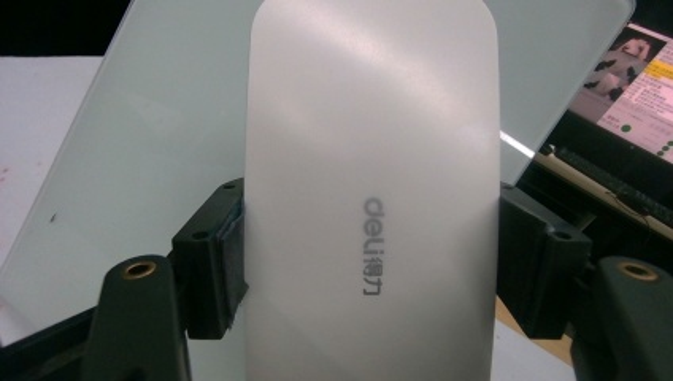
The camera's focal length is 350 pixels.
Does the surface at <534, 24> lie beyond 6.2 cm of the camera? Reply YES or NO. -> YES
which is nearer, the surface at <451, 27> or the surface at <640, 157> -> the surface at <451, 27>
How far off is the surface at <430, 265> from whoever took this picture? -> 8.3 cm
When you look at this picture and think about how far things are from the camera, which would you say is nearer, the surface at <421, 186> or the surface at <170, 208>? -> the surface at <421, 186>
Find the distance between the surface at <348, 269> and the camera. -> 8.4 cm
how far the surface at <640, 157> from the surface at <170, 208> -> 161.8 cm
Length of the straight line joining the surface at <451, 27> and the surface at <348, 269>? -> 6.4 cm
